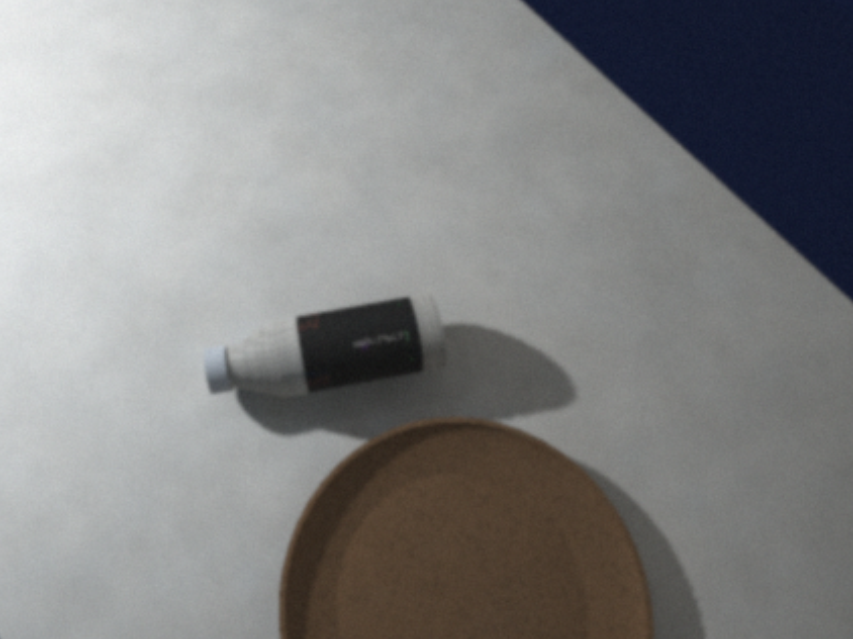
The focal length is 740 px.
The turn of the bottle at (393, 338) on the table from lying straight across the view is 13 degrees.
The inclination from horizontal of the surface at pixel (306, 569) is 23 degrees.
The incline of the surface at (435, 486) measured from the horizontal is 1 degree.
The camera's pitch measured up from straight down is 22 degrees.
